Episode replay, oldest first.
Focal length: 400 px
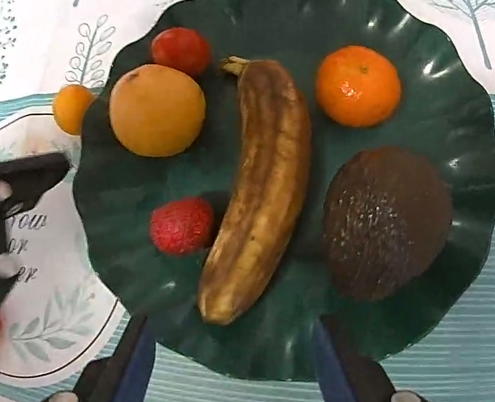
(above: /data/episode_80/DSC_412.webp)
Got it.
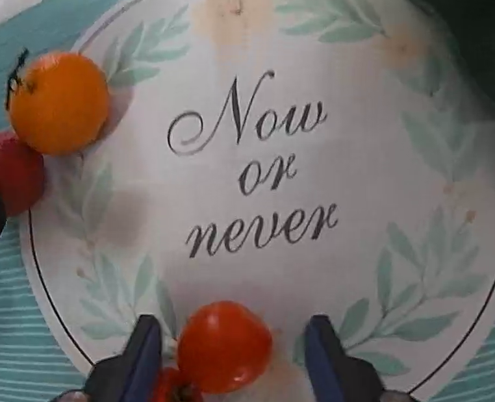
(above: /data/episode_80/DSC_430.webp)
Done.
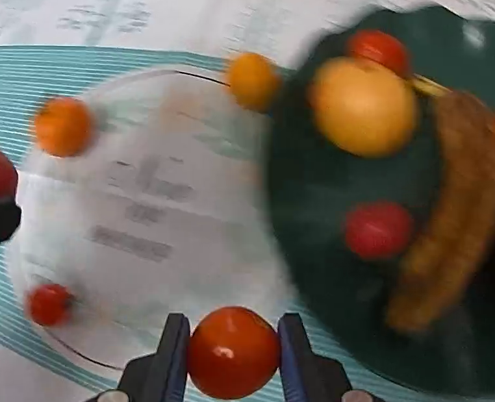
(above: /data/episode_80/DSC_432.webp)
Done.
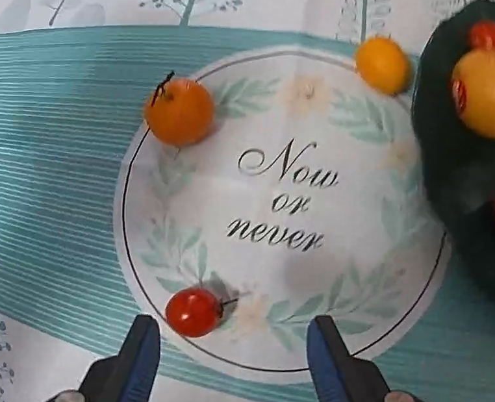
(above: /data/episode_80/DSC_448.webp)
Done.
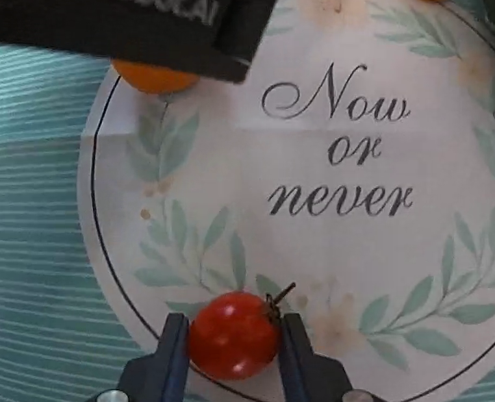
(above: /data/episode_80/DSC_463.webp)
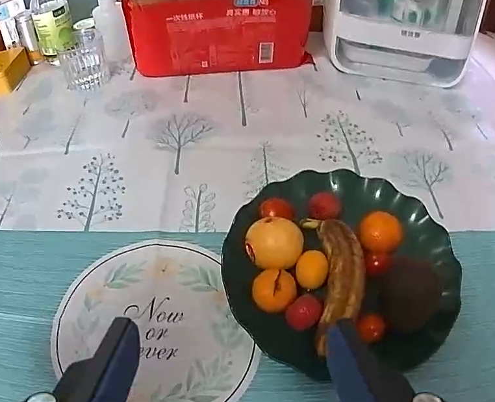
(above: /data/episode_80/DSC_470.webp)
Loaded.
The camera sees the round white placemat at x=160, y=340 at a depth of 34.5 cm.
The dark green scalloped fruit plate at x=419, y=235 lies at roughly 40.4 cm from the camera.
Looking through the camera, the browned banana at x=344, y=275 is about 34.5 cm away.
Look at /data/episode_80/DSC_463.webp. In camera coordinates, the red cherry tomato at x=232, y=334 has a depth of 10.9 cm.
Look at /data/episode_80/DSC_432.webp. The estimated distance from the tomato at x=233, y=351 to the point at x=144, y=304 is 12.5 cm.
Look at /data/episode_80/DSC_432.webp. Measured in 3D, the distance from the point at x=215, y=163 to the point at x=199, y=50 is 9.1 cm.
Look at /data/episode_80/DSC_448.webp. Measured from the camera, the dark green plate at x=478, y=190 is 20.3 cm away.
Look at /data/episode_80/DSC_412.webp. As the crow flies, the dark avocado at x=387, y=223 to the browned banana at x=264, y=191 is 5.8 cm.
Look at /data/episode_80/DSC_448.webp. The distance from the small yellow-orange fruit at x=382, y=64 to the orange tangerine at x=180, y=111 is 12.0 cm.
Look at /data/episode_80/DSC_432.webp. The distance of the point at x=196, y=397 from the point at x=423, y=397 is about 12.7 cm.
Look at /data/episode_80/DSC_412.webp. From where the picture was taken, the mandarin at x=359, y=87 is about 19.2 cm away.
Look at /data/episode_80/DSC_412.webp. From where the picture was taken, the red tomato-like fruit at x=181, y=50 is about 22.1 cm away.
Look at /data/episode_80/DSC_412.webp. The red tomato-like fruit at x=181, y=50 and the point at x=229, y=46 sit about 3.5 cm from each other.
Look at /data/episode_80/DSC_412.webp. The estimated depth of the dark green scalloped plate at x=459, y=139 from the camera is 19.6 cm.
